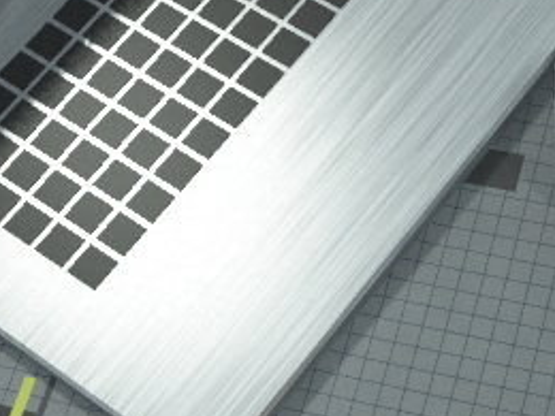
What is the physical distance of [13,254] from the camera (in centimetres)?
63.3

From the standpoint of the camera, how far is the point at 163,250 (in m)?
0.62

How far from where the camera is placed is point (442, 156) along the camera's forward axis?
0.62 metres

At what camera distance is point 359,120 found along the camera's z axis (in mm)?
640
